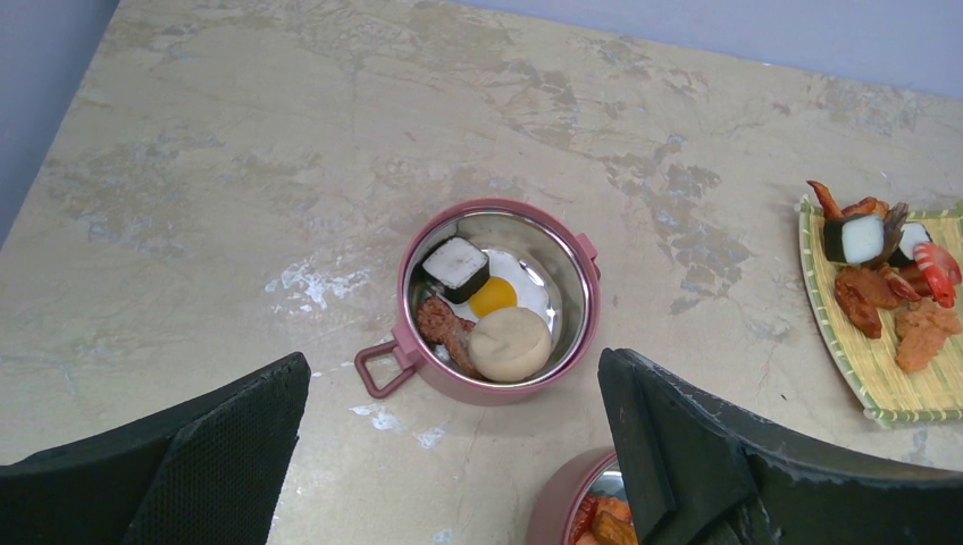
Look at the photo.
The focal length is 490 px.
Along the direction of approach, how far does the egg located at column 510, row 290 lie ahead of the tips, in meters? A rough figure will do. 0.18 meters
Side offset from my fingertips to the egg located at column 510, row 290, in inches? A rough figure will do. right: 1 inch
